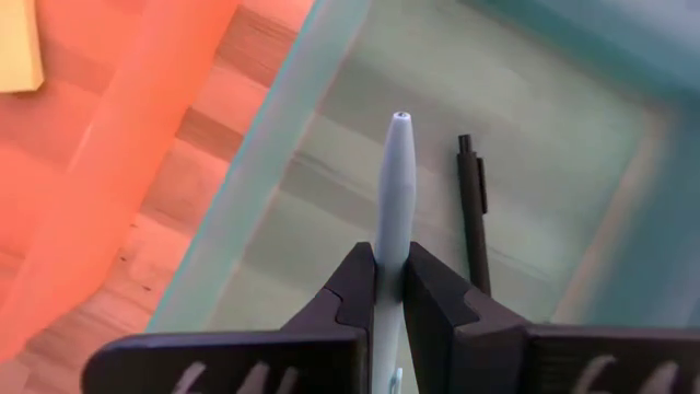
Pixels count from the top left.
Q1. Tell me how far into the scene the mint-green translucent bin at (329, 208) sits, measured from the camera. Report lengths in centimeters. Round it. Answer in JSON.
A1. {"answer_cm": 19}

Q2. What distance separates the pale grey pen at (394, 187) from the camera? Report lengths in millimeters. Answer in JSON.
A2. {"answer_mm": 90}

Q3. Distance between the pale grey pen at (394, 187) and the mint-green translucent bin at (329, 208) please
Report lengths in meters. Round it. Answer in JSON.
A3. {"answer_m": 0.10}

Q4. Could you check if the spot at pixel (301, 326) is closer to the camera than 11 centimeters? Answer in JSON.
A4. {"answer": true}

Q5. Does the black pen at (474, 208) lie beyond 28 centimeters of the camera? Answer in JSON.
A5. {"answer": false}

